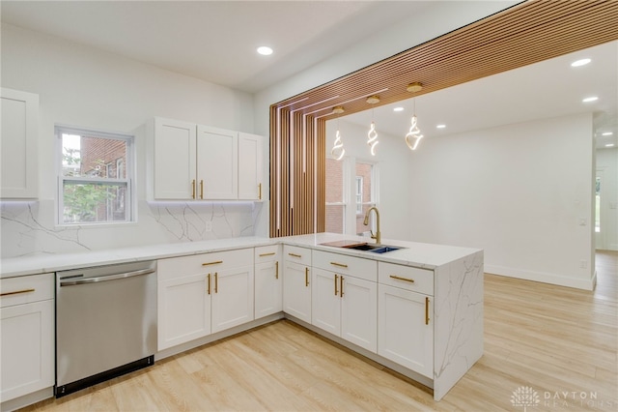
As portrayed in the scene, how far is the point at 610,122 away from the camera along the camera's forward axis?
5031 millimetres

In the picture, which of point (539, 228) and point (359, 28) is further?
point (539, 228)

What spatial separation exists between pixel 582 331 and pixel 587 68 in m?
2.78

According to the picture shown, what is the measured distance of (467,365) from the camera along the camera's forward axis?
7.88 feet

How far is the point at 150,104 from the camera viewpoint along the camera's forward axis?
311 cm

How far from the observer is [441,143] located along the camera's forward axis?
631 centimetres

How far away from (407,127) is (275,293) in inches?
159

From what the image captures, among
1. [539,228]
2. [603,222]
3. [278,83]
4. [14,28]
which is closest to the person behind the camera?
[14,28]

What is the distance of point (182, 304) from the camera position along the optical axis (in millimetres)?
2635

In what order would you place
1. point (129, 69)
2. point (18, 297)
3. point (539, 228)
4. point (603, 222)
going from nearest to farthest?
point (18, 297) < point (129, 69) < point (539, 228) < point (603, 222)

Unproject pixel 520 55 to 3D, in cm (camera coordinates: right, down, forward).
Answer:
(166, -117, 228)

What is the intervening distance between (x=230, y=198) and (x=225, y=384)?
1.84m

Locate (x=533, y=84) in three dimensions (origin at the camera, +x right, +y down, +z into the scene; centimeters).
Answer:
(269, -145, 350)

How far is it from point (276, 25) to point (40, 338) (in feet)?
9.47

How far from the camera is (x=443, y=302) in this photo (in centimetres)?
207

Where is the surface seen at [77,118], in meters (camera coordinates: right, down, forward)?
(-2.13, -0.80, 2.69)

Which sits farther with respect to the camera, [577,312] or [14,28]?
[577,312]

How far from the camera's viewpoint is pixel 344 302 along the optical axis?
2.70m

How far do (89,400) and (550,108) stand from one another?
6.36m

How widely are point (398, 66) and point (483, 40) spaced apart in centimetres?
63

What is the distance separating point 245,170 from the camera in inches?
137

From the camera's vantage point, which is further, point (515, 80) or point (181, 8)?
point (515, 80)

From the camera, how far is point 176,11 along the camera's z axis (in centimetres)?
221
